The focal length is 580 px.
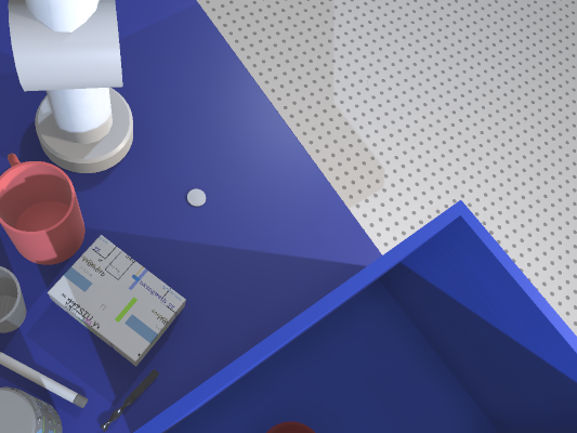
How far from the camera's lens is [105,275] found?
2.152ft

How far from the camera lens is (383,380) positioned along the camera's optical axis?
0.72 m

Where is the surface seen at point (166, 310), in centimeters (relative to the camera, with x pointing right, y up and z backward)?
(-14.2, -10.9, -65.6)

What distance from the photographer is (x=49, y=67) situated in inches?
22.13

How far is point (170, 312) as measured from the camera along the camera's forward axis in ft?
2.15

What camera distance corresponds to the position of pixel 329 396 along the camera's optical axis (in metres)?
0.70

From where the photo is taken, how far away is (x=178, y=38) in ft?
2.80

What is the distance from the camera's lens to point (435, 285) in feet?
2.21

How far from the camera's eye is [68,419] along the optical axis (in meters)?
0.62

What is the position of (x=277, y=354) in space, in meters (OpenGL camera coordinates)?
(-0.014, -0.170, -0.702)

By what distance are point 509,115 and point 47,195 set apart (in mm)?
1719
